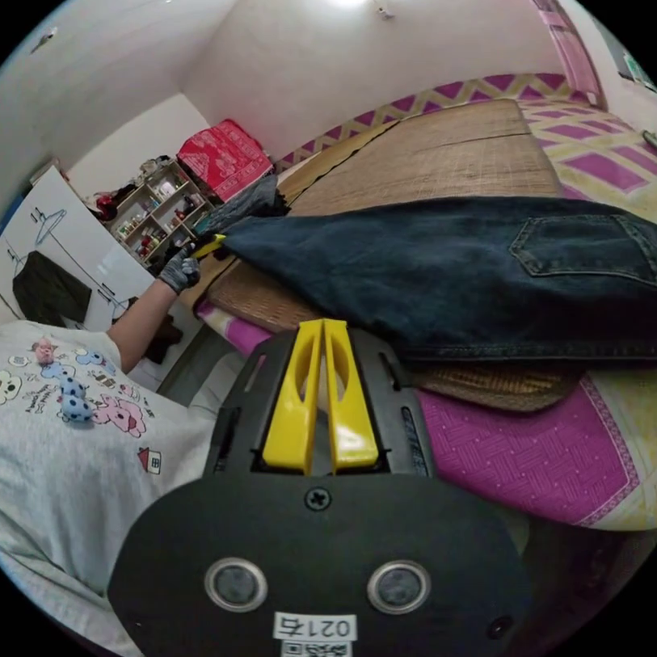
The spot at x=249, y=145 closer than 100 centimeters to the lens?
No.
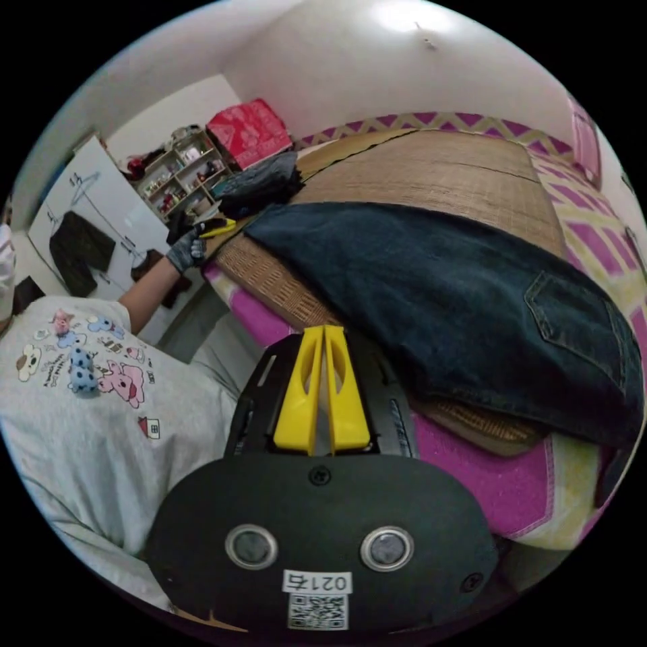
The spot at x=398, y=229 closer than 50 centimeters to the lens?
Yes.
